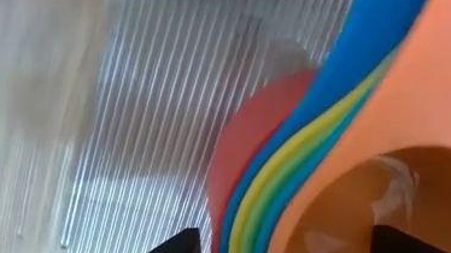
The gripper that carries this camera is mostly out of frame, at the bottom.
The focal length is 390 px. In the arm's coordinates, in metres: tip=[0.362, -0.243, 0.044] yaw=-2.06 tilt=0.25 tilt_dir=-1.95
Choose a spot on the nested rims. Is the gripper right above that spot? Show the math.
Nested rims: pixel (251, 239)
Spot straight below the gripper: (243, 184)
Offset right in the picture ≈ -0.016 m, ignoring height (the point only appears right of the landing spot because of the viewpoint)
Offset up in the picture ≈ 0.014 m, ignoring height (the point only appears below the landing spot because of the viewpoint)
Picture right, in the arm's axes = (cos(yaw), sin(yaw)) = (cos(-2.06), sin(-2.06)) = (-0.470, -0.883)
Picture up, in the arm's axes = (-sin(yaw), cos(yaw)) = (0.883, -0.470)
Move = offset right · picture right + offset up · picture up = -0.016 · (-0.470, -0.883) + 0.014 · (0.883, -0.470) = (0.020, 0.008) m
Goal = tip + move = (0.362, -0.243) + (0.020, 0.008) = (0.382, -0.235) m
Length of the move = √(0.020² + 0.008²) = 0.022 m
Lined up (within 0.02 m)? 0.022 ≥ 0.02, so no
